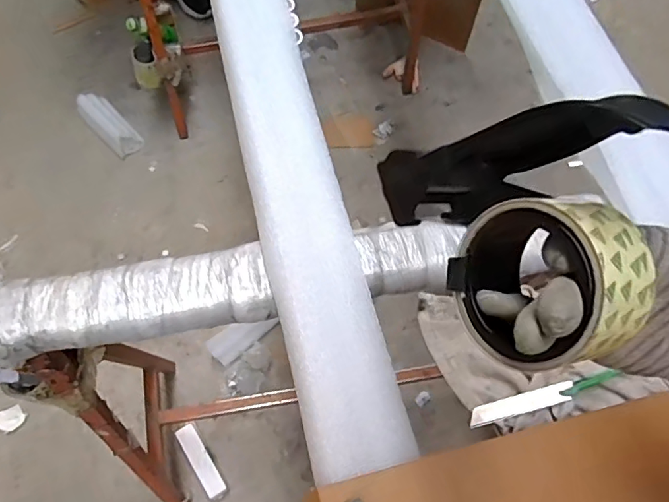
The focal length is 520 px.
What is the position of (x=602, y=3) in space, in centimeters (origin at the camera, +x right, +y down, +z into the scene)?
(110.0, -100.6, 223.6)

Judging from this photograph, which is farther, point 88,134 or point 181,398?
point 88,134

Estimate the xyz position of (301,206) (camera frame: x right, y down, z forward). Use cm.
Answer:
(-3.8, -4.9, 59.7)

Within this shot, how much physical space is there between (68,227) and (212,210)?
0.447m

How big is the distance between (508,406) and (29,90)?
203.8cm

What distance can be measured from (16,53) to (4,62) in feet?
0.198

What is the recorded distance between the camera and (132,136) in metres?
1.743

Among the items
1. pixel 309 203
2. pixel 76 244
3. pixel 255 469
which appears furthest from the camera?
pixel 76 244

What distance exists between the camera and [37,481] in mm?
1261

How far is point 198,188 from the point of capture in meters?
1.711

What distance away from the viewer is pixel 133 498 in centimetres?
120.3

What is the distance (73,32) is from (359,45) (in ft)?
3.578

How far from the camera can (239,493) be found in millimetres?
1263

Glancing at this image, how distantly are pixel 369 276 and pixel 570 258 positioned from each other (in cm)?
38.4

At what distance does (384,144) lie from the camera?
1790mm

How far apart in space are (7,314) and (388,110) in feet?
4.992

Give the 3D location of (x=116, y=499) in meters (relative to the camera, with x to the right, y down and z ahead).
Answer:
(-0.525, 0.599, 1.199)

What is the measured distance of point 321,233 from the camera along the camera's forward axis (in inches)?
23.11

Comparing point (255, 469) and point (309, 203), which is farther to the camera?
point (255, 469)

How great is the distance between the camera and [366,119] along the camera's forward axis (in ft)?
6.101

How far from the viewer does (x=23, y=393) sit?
73.3cm

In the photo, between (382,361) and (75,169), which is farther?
(75,169)

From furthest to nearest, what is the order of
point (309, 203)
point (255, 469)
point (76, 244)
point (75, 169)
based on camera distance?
point (75, 169)
point (76, 244)
point (255, 469)
point (309, 203)
